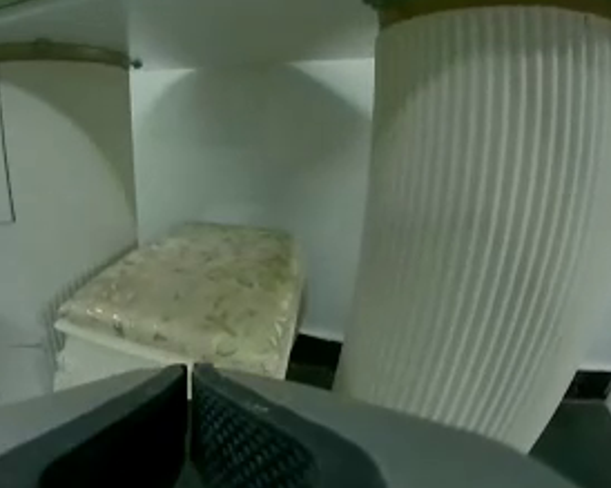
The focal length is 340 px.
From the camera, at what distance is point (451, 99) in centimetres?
26.6

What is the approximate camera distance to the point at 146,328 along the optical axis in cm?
31.2

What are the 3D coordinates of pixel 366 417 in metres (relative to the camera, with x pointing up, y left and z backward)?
(-0.044, -0.017, -0.086)

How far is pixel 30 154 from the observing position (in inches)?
13.34

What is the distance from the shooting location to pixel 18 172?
336 mm

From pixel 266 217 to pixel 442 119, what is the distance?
578 mm

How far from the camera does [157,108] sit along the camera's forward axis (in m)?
0.740

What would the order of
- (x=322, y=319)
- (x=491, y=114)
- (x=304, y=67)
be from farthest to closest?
(x=322, y=319) → (x=304, y=67) → (x=491, y=114)

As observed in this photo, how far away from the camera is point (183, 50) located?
485 millimetres

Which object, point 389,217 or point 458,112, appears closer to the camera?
point 458,112

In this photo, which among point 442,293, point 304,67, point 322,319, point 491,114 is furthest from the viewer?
point 322,319

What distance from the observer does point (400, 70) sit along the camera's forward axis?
304mm

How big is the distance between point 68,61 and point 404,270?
49.9 centimetres

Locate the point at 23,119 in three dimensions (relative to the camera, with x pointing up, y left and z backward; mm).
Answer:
(160, 360, -316)

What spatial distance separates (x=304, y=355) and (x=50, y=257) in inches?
27.54

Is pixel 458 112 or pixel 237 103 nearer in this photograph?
pixel 458 112

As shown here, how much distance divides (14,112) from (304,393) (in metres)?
0.472

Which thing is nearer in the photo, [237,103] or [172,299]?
[172,299]

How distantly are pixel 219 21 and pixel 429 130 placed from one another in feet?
0.850

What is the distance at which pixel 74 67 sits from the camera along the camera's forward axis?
354 mm

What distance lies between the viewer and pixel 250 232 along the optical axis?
0.566 meters

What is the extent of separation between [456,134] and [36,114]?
1.588ft

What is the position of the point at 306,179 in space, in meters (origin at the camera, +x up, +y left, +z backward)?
(0.144, -0.006, -0.766)
